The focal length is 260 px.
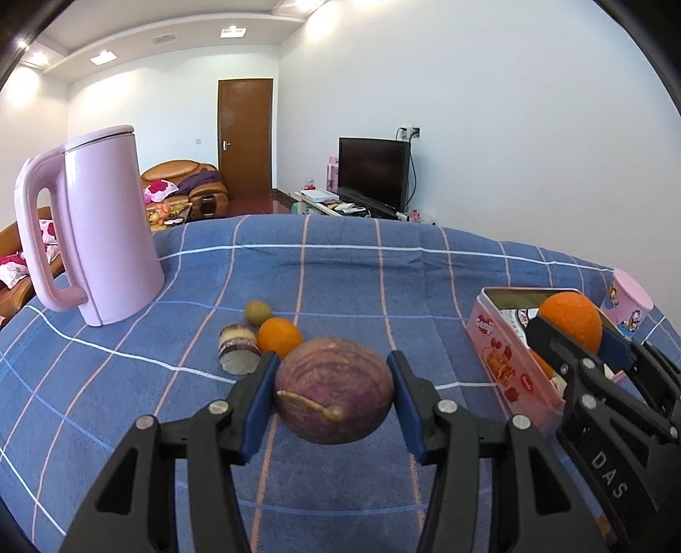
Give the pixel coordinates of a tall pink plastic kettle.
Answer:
[107,230]

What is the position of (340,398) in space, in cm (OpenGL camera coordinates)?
(0.3, -3.6, -8.2)

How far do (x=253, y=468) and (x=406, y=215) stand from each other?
1533mm

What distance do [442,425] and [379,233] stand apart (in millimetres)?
266

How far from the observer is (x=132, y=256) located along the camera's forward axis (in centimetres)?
22.8

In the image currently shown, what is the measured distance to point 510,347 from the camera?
172 millimetres

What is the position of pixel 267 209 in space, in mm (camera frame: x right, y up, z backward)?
(-893, 1120, -3355)

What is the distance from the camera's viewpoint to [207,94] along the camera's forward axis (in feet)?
8.990

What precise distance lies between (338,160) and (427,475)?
2.139 metres

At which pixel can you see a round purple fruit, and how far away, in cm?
(334,394), 8.3 cm

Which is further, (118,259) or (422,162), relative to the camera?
(422,162)

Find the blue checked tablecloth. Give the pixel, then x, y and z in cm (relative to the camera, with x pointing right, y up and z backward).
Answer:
[341, 272], at (0.9, 2.1, -29.3)

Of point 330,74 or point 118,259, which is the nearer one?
point 118,259

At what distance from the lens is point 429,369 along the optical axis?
0.655 feet

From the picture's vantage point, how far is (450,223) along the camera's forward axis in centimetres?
132.8

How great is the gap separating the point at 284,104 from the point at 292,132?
66.1 centimetres

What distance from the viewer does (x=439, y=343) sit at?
22.6cm

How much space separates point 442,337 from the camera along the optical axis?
23.5cm

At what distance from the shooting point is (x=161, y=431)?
0.062 meters

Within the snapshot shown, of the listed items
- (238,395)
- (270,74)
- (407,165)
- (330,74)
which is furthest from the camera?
(270,74)
